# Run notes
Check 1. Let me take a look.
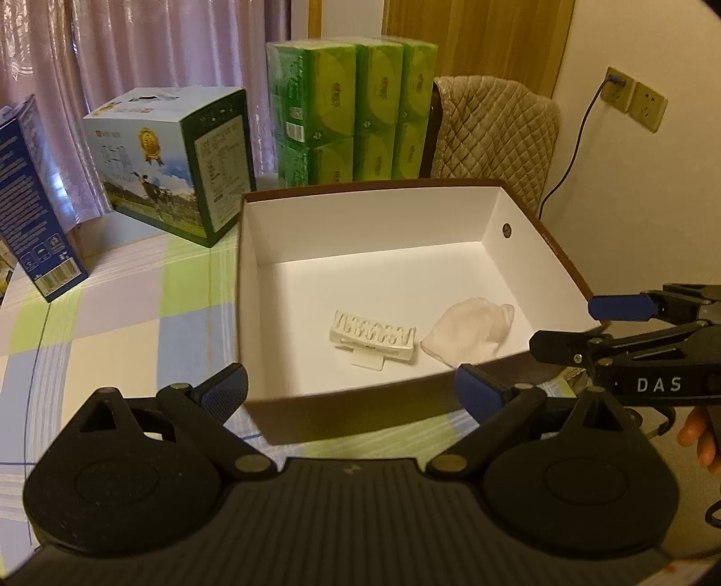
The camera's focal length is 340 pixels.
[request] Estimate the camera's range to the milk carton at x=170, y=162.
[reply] 36.5 cm
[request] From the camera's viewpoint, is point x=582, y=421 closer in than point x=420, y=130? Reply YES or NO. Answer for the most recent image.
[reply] YES
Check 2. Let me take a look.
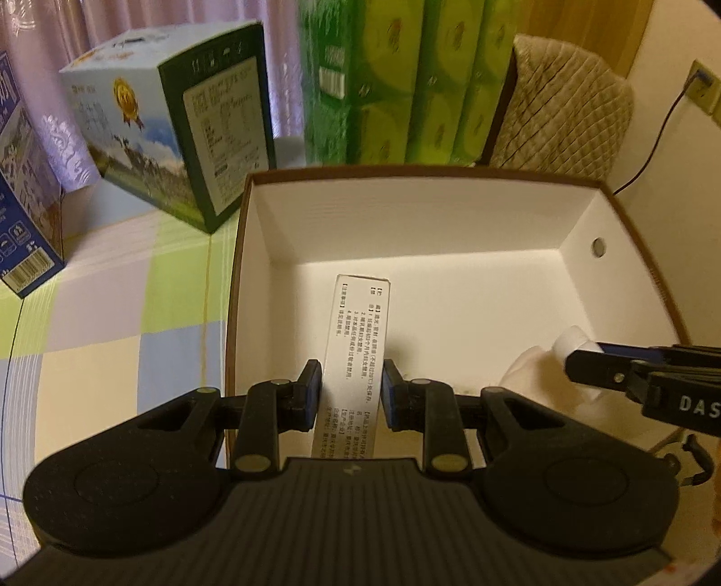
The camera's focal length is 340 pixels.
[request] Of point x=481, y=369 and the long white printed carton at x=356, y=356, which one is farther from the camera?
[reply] Point x=481, y=369
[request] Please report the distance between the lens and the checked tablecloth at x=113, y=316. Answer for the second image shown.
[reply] 28.7 cm
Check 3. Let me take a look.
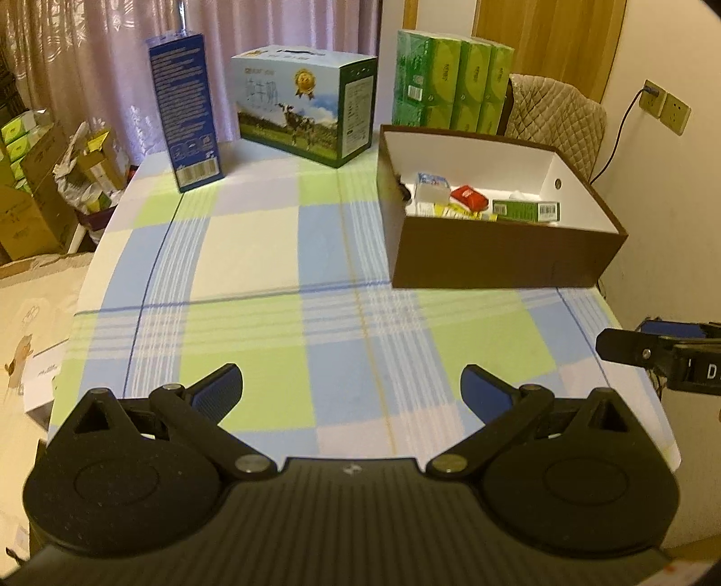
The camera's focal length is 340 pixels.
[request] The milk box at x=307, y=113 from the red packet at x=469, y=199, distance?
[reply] 32.7 cm
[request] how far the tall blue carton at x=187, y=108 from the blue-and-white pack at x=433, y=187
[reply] 42.1 cm
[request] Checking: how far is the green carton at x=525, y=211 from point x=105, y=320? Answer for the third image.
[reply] 62.4 cm
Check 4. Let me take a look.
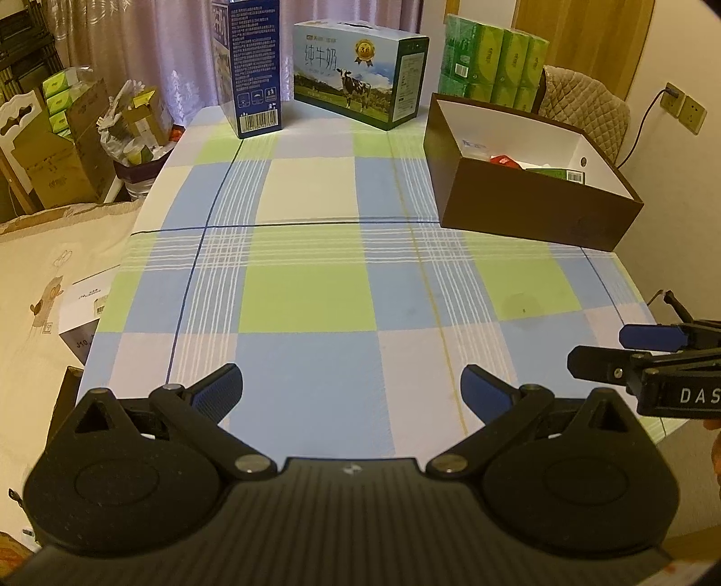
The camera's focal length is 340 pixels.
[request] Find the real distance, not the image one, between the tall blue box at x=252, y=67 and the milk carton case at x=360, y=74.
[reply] 21.8 cm
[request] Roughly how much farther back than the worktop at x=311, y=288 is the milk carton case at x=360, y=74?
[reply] 19.4 cm
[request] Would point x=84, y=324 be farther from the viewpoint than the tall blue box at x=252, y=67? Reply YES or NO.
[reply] NO
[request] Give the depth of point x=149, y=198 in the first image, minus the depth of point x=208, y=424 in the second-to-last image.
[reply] 36.7 cm
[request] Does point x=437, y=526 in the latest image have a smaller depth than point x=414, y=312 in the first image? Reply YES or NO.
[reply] YES
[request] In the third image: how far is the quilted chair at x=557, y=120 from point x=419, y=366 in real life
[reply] 79.7 cm
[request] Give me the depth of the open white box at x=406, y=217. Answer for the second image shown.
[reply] 29.0 cm
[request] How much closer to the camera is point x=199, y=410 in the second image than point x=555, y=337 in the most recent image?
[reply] 27.9 cm
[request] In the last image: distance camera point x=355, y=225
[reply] 46.1 cm
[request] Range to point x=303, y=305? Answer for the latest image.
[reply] 37.2 cm
